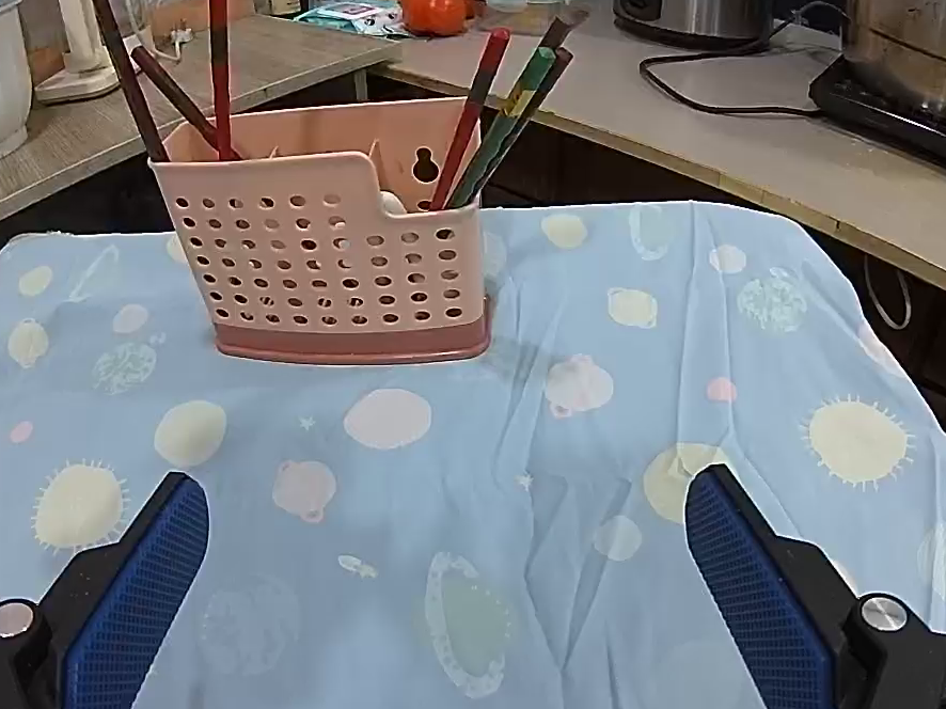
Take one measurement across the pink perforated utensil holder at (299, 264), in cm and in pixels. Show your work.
Real span ≈ 16.2 cm
Edge pixels: (307, 108), (332, 363)
Span in the image = √((332 − 307)² + (363 − 108)²) = 256 px
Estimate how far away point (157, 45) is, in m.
0.895
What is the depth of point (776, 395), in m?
0.358
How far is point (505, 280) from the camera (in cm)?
46.4
